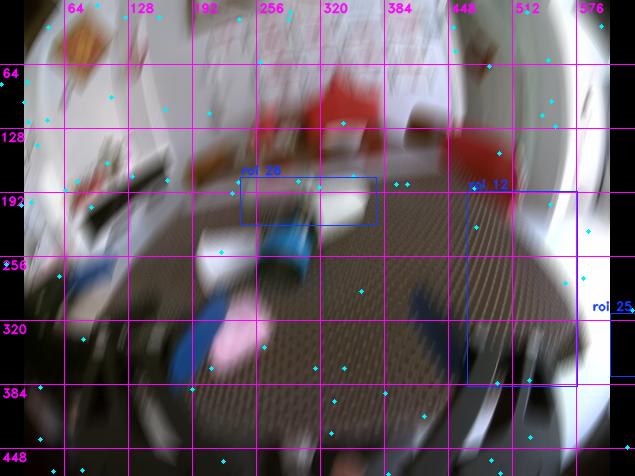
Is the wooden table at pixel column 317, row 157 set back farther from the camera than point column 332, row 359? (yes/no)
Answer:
yes
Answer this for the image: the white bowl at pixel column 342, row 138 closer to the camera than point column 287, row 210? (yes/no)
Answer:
no
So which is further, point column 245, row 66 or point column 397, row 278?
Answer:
point column 245, row 66
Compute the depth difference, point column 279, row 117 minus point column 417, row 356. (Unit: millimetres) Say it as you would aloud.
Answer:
one thousand one hundred nine millimetres
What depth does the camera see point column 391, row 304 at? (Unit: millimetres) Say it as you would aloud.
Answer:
two hundred forty-four millimetres
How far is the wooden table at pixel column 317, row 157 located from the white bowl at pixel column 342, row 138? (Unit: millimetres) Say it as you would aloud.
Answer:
one hundred twenty-four millimetres
